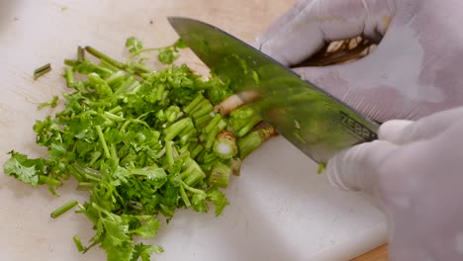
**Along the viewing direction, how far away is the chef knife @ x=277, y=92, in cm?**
approx. 65.9 cm

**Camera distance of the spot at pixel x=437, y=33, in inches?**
approx. 25.0 in

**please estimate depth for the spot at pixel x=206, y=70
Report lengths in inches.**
approx. 28.7 in

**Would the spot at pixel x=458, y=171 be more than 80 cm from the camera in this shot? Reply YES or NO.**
NO

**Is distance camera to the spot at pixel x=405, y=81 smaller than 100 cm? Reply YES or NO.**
YES

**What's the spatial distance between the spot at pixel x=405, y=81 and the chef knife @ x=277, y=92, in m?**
approx. 0.097 m

